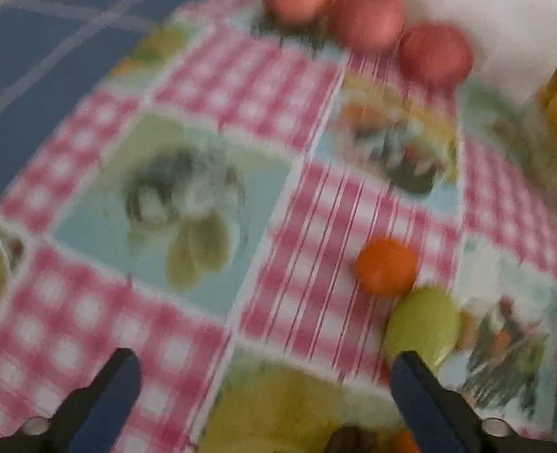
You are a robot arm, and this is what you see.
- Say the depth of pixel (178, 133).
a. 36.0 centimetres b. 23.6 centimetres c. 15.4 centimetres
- b. 23.6 centimetres
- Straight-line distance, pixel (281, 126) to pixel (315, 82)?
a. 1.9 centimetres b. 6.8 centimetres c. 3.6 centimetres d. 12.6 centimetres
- b. 6.8 centimetres
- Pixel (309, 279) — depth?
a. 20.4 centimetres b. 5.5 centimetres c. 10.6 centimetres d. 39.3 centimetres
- a. 20.4 centimetres
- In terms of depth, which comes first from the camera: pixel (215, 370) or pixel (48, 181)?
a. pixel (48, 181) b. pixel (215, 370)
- b. pixel (215, 370)
